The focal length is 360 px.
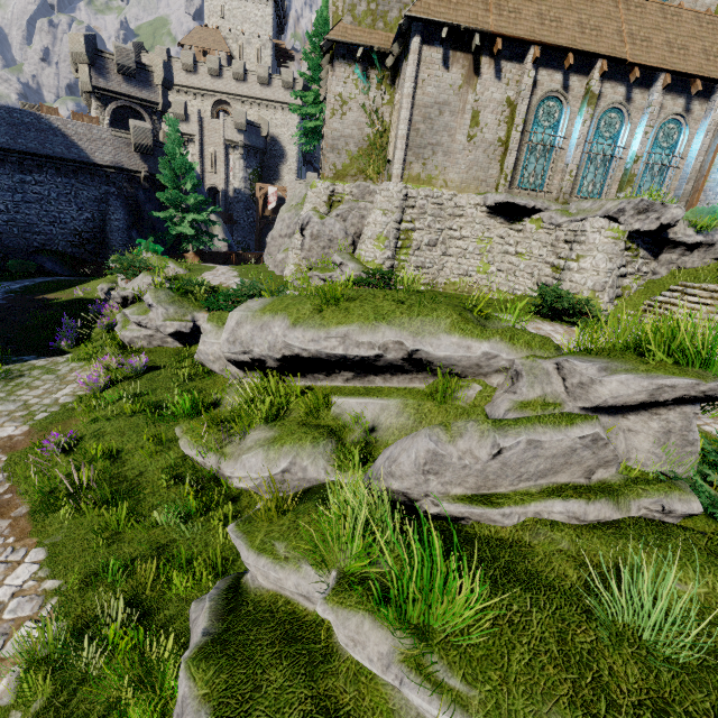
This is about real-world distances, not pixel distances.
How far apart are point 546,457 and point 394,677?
256cm

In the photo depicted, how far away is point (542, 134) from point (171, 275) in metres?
19.2

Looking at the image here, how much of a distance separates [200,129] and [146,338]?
43.1m

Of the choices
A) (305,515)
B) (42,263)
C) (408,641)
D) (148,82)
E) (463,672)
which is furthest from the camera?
(148,82)

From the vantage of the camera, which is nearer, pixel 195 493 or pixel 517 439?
pixel 517 439

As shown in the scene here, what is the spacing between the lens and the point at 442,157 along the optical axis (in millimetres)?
15906

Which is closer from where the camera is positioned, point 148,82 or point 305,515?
point 305,515

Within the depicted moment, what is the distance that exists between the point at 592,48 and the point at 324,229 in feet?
43.2

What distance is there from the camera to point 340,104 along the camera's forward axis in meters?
17.4

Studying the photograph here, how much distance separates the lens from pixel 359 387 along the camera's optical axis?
25.2 feet

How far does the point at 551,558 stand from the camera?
3.46 metres

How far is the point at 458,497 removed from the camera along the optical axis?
166 inches

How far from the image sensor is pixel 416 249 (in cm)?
1625

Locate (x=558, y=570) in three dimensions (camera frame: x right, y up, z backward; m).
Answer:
(1.85, -1.97, -3.34)

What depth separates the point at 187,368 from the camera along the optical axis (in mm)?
10422

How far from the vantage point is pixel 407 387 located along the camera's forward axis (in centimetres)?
722

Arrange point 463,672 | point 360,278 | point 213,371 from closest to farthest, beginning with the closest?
point 463,672, point 213,371, point 360,278

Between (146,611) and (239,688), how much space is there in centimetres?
293

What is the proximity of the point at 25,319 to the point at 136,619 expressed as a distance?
57.2 feet

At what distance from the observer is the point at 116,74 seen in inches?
1144

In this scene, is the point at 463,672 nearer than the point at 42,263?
Yes

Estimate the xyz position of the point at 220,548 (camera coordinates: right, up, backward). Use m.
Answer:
(-2.27, -3.09, -5.87)

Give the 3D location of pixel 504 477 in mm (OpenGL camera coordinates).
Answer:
(1633, -1330, -4035)
